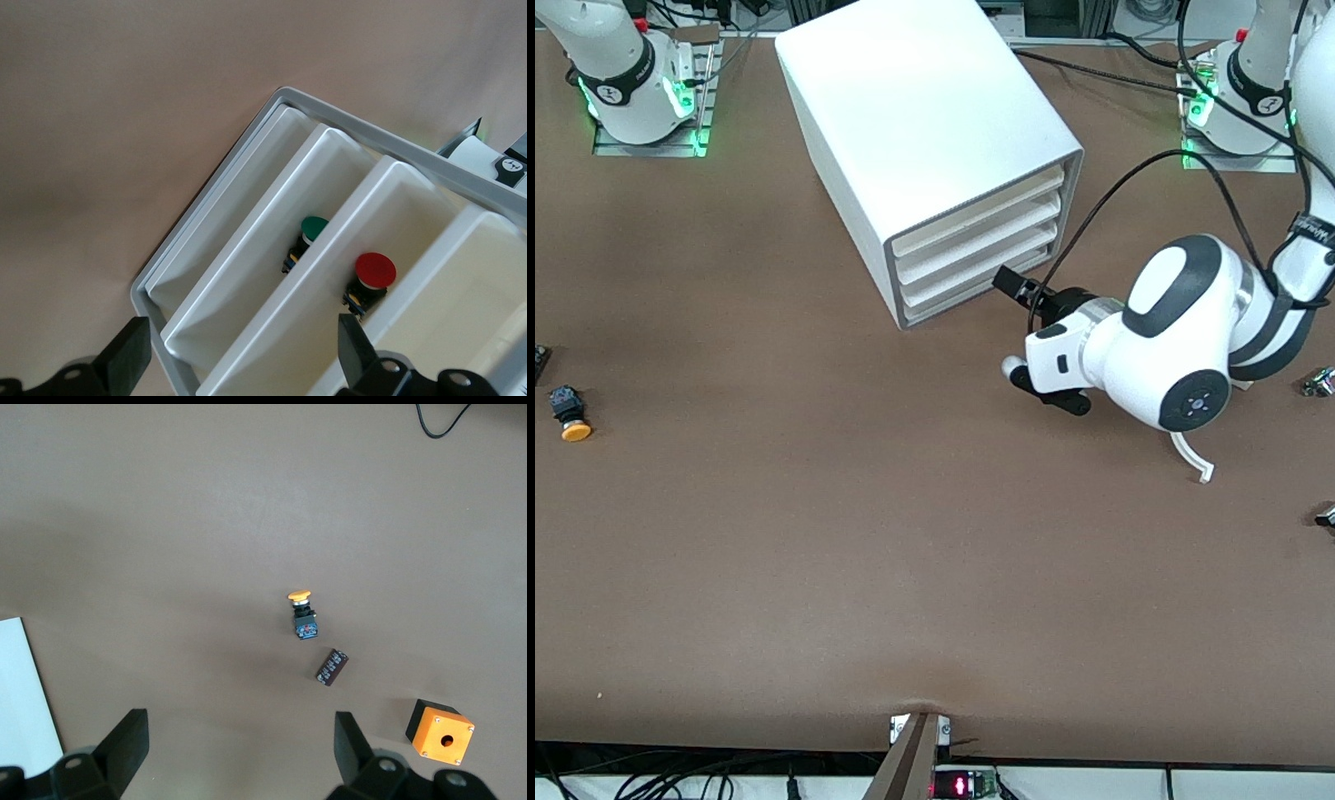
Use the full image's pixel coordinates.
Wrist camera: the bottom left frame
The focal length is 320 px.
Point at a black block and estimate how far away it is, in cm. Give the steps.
Pixel: (331, 666)
Edge pixels: (321, 683), (341, 652)
Size in pixels = √((341 − 321)² + (683 − 652)²) = 37 px
Real size ≈ 6.6 cm
Distance = focal length × real size ÷ size in pixels = 320 × 6.6 ÷ 37 = 57.1 cm
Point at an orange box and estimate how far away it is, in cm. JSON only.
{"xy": [440, 733], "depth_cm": 53.3}
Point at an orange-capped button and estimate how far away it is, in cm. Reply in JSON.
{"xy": [302, 614], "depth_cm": 54.6}
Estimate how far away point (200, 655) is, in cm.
58.5
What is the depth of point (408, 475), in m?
0.53
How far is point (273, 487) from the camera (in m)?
0.54
